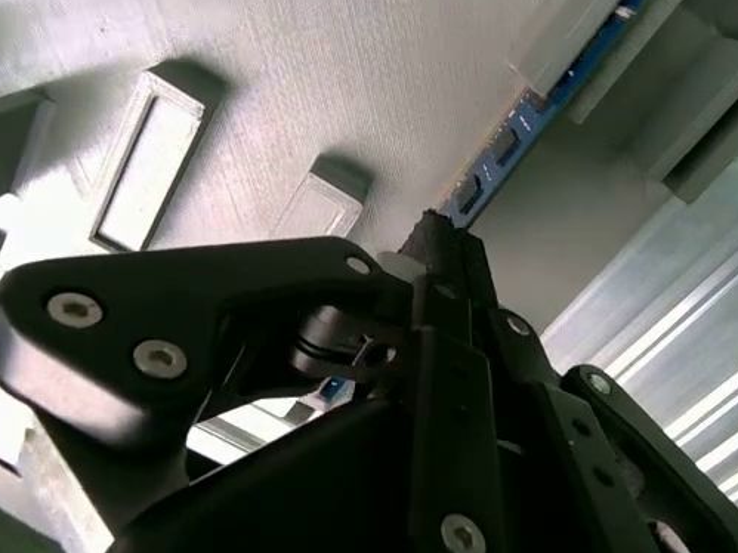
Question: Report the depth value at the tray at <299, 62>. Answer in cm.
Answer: 15 cm.

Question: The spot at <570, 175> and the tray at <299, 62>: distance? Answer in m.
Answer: About 0.08 m, straight-line.

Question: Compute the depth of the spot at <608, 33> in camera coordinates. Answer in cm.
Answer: Close to 12 cm.

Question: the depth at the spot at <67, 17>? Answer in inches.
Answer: 6 in or so.

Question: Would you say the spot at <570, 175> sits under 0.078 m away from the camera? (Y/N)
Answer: N

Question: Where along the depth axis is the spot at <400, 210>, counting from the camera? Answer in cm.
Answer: Approximately 17 cm.

